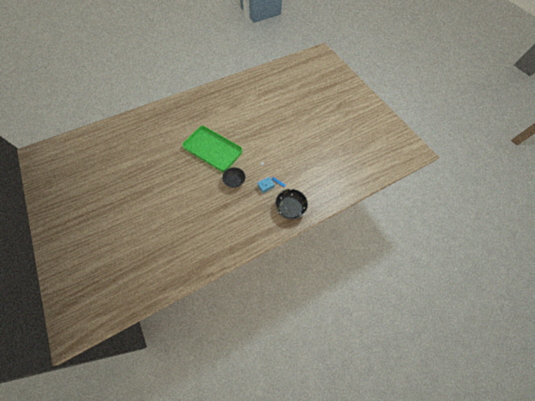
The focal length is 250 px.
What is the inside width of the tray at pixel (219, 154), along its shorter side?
158 mm
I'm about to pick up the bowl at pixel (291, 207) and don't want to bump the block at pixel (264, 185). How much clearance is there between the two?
54 mm
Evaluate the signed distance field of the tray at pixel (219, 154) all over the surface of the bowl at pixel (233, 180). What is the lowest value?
16 mm
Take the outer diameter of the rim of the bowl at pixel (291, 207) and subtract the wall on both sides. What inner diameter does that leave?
141 mm
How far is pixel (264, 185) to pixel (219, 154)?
294 mm
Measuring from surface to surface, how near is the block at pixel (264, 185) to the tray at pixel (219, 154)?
168 mm
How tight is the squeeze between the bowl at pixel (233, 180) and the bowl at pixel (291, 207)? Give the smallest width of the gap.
167 mm
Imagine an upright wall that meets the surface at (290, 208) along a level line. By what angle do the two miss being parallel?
90°
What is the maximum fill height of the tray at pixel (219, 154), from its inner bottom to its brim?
24 mm
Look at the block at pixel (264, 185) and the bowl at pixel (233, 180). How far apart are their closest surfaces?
56 mm
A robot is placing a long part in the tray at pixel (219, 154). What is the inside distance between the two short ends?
267 mm
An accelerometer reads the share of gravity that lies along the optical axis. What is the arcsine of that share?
64°
